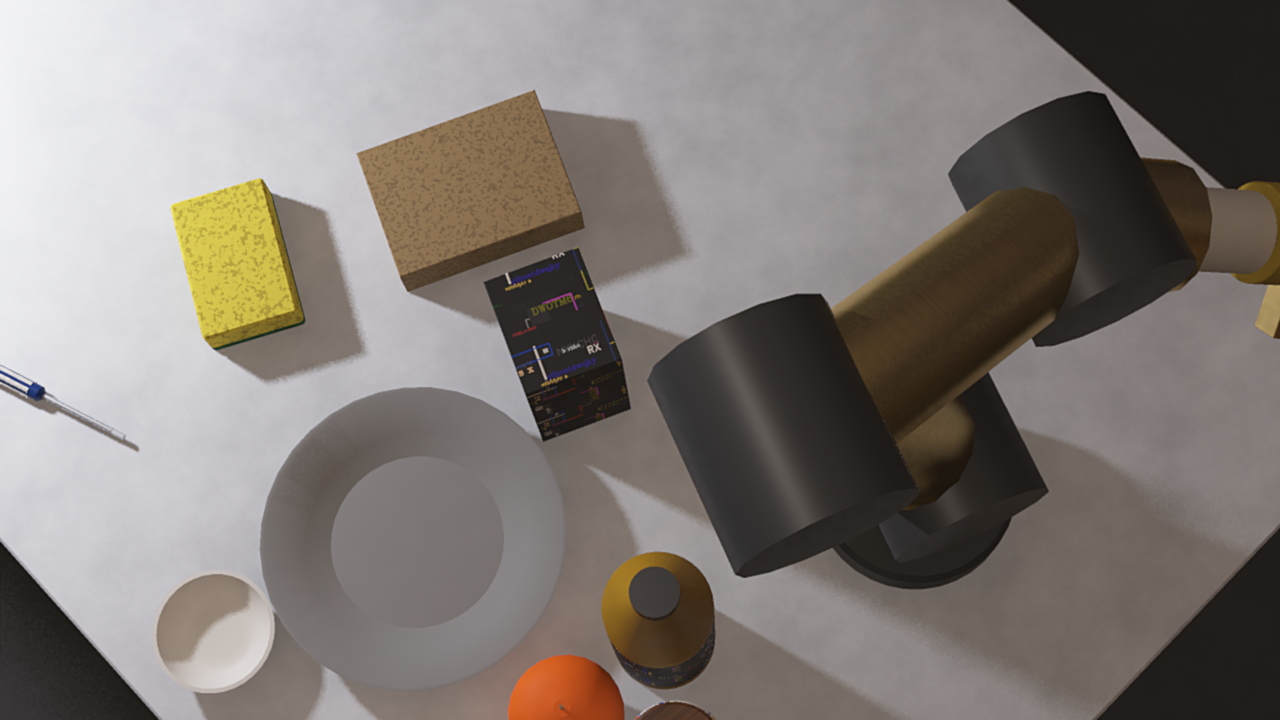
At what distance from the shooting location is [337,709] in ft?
4.341

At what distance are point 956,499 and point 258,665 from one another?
485 millimetres

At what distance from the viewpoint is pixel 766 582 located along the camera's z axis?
133.5 cm

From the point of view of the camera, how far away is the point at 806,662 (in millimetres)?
1319

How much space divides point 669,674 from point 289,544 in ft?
0.937

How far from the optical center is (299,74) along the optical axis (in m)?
1.453

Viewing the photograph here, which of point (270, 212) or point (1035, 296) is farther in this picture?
point (270, 212)

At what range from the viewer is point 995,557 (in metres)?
1.333

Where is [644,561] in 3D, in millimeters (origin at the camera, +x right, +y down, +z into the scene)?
(3, 122, 1192)

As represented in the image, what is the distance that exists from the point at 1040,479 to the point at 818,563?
8.27 inches

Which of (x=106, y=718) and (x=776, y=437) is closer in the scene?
(x=776, y=437)

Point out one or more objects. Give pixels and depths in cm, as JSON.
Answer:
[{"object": "bowl", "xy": [213, 631], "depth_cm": 133.7}, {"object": "bottle", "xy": [660, 619], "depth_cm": 114.6}]

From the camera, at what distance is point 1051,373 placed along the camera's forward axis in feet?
4.483

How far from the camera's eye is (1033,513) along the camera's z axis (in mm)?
1340

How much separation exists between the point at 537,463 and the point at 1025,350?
0.349 metres

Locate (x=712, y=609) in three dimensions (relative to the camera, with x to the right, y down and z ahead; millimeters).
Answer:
(44, 152, 1194)

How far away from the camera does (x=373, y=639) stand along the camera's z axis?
52.20 inches

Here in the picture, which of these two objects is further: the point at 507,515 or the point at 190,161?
the point at 190,161
